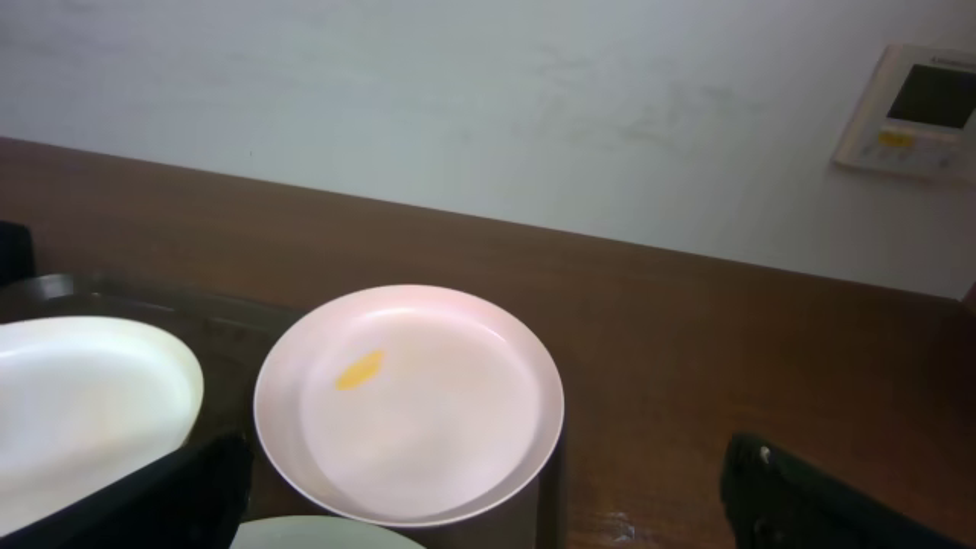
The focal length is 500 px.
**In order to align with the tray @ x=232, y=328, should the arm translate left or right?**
left

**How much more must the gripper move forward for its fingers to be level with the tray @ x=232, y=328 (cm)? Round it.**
25

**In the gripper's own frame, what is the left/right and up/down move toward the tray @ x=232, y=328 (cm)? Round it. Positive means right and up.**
[-19, -12]

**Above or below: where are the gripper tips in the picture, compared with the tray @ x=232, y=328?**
below

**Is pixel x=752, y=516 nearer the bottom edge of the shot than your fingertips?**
yes

